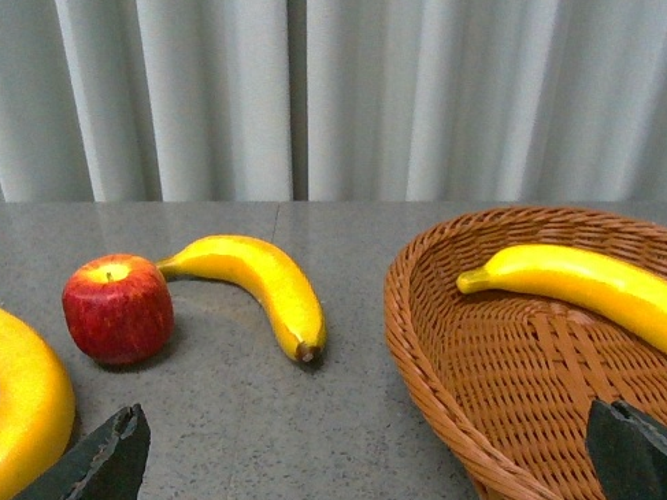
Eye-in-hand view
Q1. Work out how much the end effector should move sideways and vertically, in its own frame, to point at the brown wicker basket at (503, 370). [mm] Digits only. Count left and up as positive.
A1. -114, -142

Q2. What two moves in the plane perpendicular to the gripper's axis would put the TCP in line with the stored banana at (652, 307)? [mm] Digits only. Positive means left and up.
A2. -215, -114

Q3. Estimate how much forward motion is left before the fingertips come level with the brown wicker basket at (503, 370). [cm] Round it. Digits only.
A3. 20

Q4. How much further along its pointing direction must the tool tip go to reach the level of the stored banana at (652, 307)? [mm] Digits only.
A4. 225

